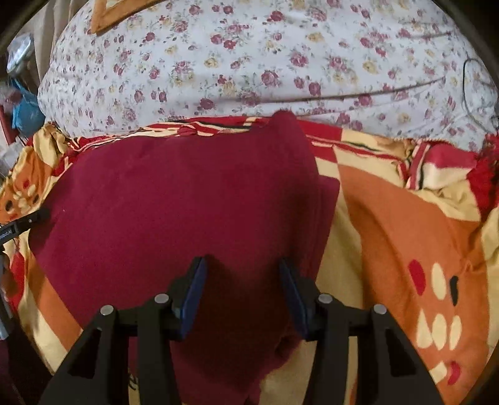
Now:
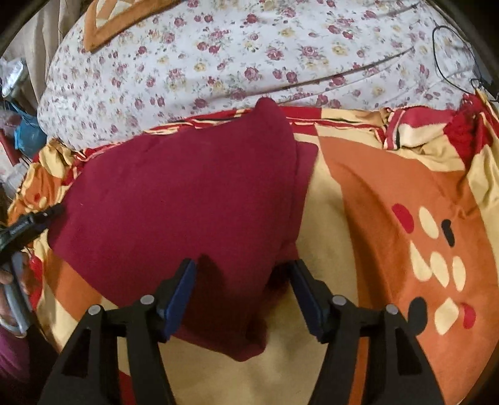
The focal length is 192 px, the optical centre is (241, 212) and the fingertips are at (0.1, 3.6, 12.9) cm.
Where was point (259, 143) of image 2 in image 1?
[274, 162]
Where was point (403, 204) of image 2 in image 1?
[418, 261]
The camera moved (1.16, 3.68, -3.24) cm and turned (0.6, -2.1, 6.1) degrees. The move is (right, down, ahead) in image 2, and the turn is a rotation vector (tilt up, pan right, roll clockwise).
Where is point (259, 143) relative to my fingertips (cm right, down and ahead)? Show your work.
In image 1: (274, 162)
Lens distortion: too large to triangulate
Depth ≈ 18.6 cm
Right of the camera ≈ 1.9 cm
Down from the camera ≈ -7.1 cm
Offset = (right, down, depth) - fingertips = (1.9, -7.1, 18.6) - (0.1, 3.6, 12.9) = (1.8, -10.7, 5.7) cm
Between the fingers? no
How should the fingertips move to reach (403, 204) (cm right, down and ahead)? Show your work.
In image 1: (418, 261)
Lens distortion: too large to triangulate
Depth ≈ 14.5 cm
Right of the camera ≈ 16.8 cm
Down from the camera ≈ -0.9 cm
Offset = (right, down, depth) - fingertips = (16.8, -0.9, 14.5) - (0.1, 3.6, 12.9) = (16.7, -4.5, 1.6) cm
Between the fingers? no
